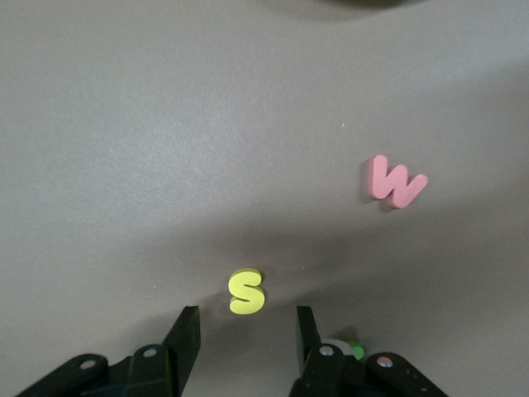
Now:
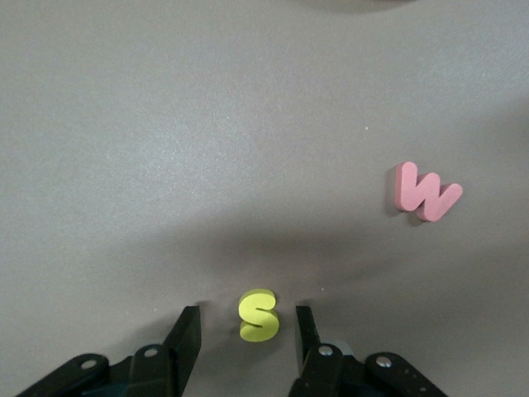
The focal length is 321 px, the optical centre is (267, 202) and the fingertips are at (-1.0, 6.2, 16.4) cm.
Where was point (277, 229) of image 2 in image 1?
[263, 215]
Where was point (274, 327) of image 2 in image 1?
[260, 301]
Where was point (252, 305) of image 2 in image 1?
[240, 282]
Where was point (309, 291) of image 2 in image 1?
[292, 270]
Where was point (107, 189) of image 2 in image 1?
[110, 179]
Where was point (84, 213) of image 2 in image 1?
[90, 201]
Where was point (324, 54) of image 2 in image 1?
[305, 58]
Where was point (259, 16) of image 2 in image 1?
[247, 23]
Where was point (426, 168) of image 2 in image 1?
[396, 160]
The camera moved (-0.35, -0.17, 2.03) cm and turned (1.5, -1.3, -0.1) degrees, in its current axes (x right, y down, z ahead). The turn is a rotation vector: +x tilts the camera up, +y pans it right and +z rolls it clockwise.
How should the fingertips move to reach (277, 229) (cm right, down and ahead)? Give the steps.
Match in image 1: (263, 215)
Lens distortion: small
With the camera's turn undone = (263, 215) rotated by (-1.5, 1.3, 0.1) degrees = (270, 223)
Disparity in x = 270 - 277 = -7 px, too small to triangulate
Estimated depth ~ 16.5 cm
Right of the camera = (x - centre x) * depth / focal length = (277 - 267) * 16.5 / 321 = 0.5 cm
Down from the camera = (y - centre y) * depth / focal length = (229 - 202) * 16.5 / 321 = 1.4 cm
From the fingertips = (right, down, depth) - fingertips = (0.5, 1.4, 16.5) - (-1.0, 6.2, 16.4) = (1.5, -4.8, 0.1) cm
Between the fingers? no
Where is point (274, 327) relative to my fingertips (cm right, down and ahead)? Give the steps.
Match in image 1: (260, 301)
Lens distortion: small
With the camera's turn undone = (260, 301) rotated by (-1.5, 1.3, 0.1) degrees = (267, 310)
Disparity in y = 310 - 327 = -17 px
Pixels from centre = 310 - 202 = 108 px
Depth = (focal length * move down - pixels from centre * move ahead) / disparity = (321 * (-0.17) - 108 * 2.03) / (-17) = (-54.57 - 219.24) / (-17) = -273.81 / (-17) = 16.1 cm
Right of the camera = (x - centre x) * depth / focal length = (274 - 267) * 16.1 / 321 = 0.4 cm
Down from the camera = (y - centre y) * depth / focal length = (327 - 202) * 16.1 / 321 = 6.3 cm
From the fingertips = (right, down, depth) - fingertips = (0.4, 6.3, 16.1) - (-1.0, 6.2, 16.4) = (1.4, 0.1, -0.3) cm
Between the fingers? yes
